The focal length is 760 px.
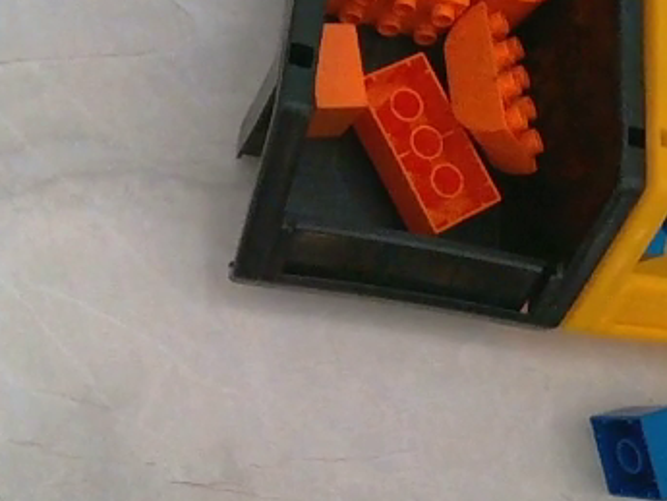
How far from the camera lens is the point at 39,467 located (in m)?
0.243

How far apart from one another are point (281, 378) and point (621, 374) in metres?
0.145

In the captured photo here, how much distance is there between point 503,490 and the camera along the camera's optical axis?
0.944 ft

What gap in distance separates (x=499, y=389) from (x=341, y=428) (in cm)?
6.6

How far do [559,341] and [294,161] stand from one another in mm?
150

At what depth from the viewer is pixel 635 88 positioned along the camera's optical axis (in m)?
0.247

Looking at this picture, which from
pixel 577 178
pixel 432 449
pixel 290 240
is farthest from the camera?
pixel 432 449

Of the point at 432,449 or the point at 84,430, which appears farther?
the point at 432,449

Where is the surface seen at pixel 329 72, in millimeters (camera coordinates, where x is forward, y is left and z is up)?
(264, 1, 62)

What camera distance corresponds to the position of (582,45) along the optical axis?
10.79 inches

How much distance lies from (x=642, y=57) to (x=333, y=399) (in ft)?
0.521

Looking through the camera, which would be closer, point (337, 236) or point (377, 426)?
point (337, 236)

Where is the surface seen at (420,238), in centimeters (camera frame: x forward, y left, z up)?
(25.1, -2.9, 0.4)

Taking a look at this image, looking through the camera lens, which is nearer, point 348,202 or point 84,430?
point 84,430

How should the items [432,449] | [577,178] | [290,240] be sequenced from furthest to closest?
1. [432,449]
2. [577,178]
3. [290,240]

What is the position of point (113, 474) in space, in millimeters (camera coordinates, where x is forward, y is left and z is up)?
(249, 72, -74)

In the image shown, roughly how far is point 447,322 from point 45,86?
17.2 cm

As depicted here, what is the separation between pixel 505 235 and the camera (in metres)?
0.301

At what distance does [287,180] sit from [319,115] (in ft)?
0.171

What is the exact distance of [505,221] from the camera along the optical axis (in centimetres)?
30.2

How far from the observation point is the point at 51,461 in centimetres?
24.5

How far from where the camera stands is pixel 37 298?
254 millimetres

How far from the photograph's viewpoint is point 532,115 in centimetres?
28.8
